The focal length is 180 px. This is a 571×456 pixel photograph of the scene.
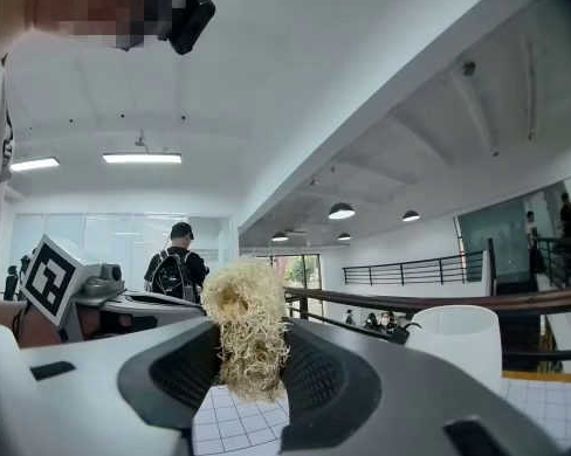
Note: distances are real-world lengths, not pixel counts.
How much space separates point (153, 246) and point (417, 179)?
778.2 centimetres

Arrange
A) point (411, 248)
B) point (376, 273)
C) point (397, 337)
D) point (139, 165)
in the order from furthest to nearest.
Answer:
1. point (376, 273)
2. point (411, 248)
3. point (139, 165)
4. point (397, 337)

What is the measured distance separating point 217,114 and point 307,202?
422.1 centimetres

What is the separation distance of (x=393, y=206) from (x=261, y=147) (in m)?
5.938

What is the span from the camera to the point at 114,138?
85.52 inches

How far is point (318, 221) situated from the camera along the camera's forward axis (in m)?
7.398

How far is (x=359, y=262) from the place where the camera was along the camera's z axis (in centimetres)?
814.2

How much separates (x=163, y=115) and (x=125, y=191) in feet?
5.926

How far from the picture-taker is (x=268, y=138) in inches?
96.38

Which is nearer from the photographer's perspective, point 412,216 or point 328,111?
point 328,111

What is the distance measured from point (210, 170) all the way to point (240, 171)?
0.720 metres

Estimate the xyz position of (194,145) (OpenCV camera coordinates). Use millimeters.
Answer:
(-1748, -1673, 3035)

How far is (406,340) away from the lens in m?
0.231

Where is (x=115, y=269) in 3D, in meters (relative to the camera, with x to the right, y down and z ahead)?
(-0.199, 0.049, 0.147)

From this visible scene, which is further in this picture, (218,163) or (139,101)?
(218,163)

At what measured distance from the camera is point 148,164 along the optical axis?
2983 millimetres

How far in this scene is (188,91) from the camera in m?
1.997

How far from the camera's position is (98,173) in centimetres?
243.8

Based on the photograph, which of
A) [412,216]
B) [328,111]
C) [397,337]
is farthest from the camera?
[412,216]

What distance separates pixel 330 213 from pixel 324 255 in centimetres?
503.8

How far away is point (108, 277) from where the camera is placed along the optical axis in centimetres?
13.1

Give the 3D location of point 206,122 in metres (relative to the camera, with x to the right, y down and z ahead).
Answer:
(-1.311, -1.873, 2.619)

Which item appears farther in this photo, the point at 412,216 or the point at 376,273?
the point at 376,273
